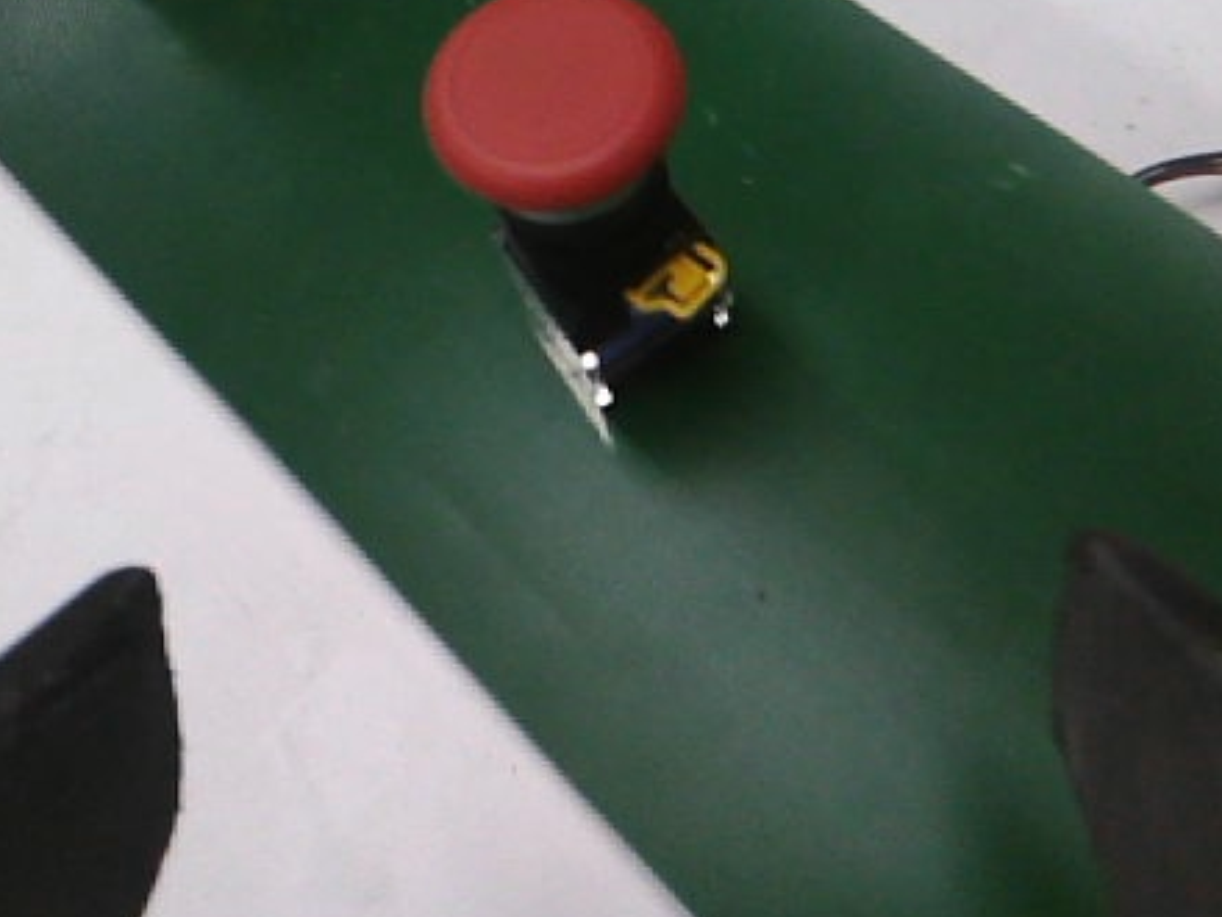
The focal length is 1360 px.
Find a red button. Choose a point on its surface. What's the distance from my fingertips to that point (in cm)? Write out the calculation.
Where the fingertips would meet: at (634, 657), depth ≈ 11.7 cm
Red button: at (556, 93), depth ≈ 18.8 cm
Ahead = object depth − fingertip depth = 18.8 − 11.7 = 7.1 cm
Right of the fingertips ≈ -0.9 cm
Down from the fingertips ≈ -5.8 cm
Distance = √(ahead² + right² + down²) = √(7.1² + (-0.9)² + (-5.8)²) = 9.2 cm
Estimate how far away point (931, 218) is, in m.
0.254
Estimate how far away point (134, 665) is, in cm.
10.6
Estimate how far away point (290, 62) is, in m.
0.293
